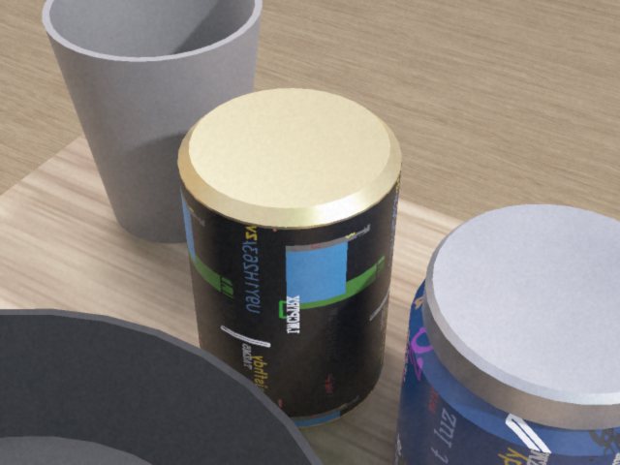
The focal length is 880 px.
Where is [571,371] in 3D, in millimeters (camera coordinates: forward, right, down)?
(233, 69, 37)

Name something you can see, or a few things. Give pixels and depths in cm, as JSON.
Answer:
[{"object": "cup", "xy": [150, 92], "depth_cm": 34.4}]

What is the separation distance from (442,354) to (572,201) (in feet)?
4.084

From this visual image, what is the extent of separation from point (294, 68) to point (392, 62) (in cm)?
19.6

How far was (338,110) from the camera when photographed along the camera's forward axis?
0.991 ft

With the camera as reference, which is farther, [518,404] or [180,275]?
[180,275]

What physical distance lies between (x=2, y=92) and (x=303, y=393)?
1.501m

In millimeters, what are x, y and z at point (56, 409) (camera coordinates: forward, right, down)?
(326, -94, 66)

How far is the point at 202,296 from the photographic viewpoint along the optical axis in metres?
0.307

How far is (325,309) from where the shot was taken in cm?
29.0

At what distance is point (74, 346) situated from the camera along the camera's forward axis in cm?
32.0

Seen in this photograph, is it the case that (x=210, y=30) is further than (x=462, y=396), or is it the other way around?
(x=210, y=30)

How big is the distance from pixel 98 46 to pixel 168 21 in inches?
1.38

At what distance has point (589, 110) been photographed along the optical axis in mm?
1625

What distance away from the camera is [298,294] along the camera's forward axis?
0.928 ft

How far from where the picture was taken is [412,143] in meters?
1.547

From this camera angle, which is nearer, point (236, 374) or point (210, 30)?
point (236, 374)

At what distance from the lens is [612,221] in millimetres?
279
